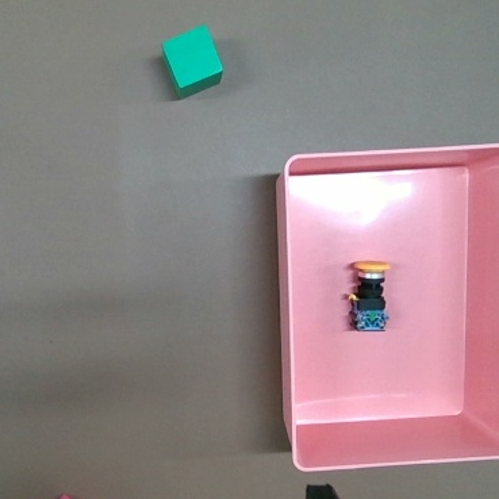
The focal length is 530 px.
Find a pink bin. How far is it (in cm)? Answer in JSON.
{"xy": [422, 390], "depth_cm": 63.6}
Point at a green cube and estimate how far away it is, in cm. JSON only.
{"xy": [191, 57], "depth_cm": 53.0}
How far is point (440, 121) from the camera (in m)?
0.59
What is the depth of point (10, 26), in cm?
57.3
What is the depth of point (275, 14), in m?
0.57
